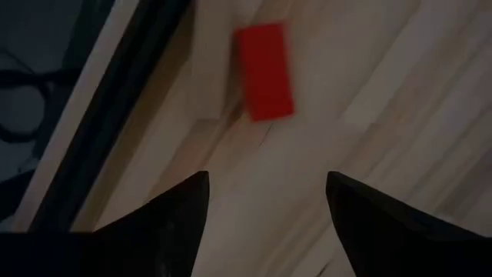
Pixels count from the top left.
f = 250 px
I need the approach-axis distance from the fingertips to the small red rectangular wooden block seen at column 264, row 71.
6.8 centimeters.
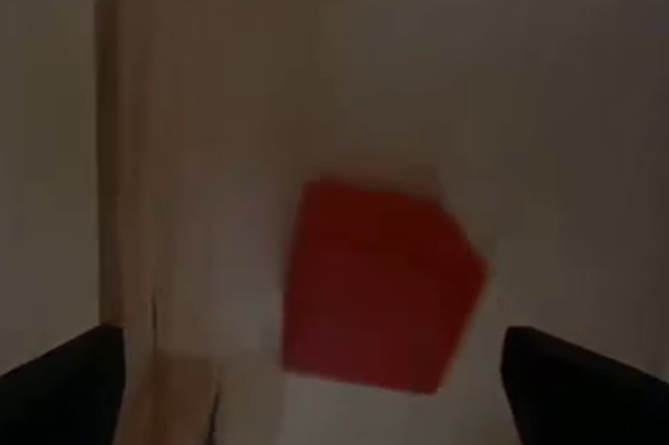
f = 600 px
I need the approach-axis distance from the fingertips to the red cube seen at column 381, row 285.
0.6 centimeters.
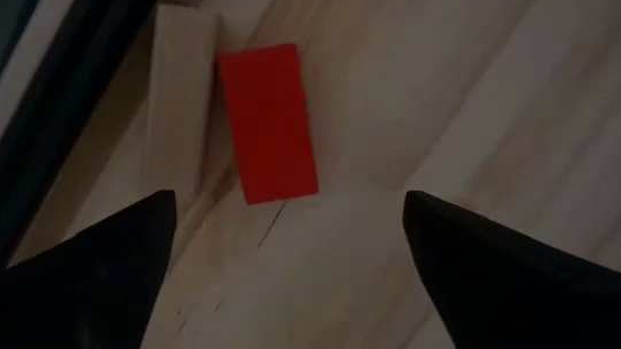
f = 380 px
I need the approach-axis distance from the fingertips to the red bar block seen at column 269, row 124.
4.3 centimeters.
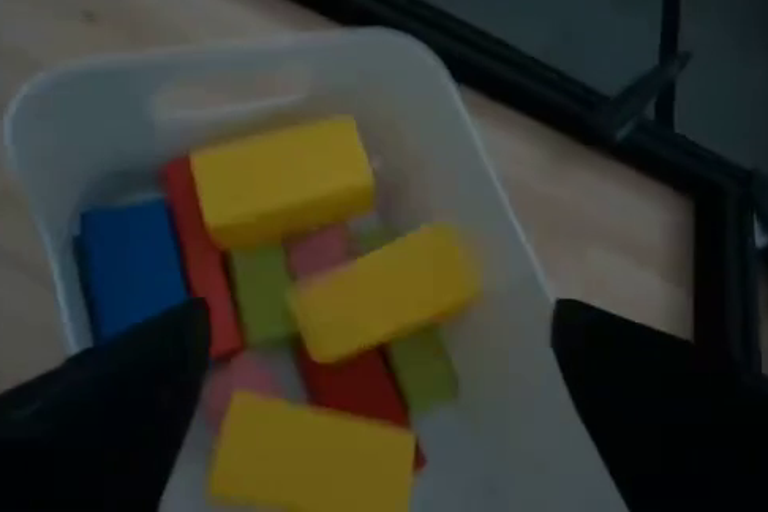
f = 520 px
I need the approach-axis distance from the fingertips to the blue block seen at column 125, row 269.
6.7 centimeters.
